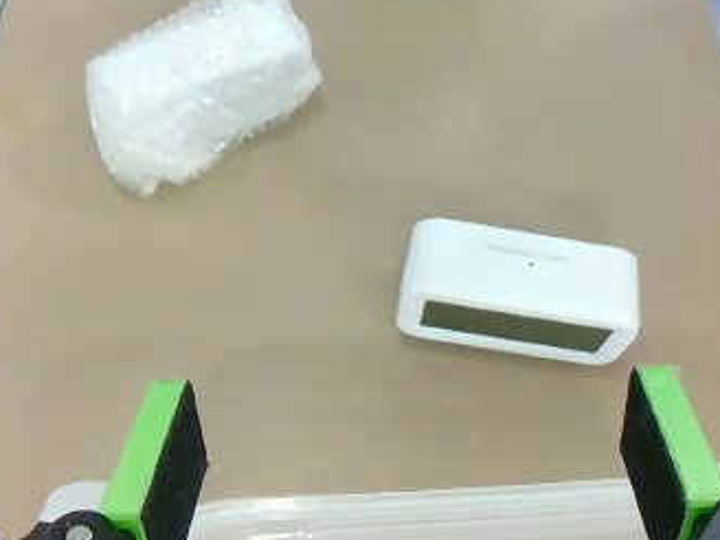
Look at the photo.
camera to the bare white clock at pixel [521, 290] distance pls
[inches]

about 16.9 inches

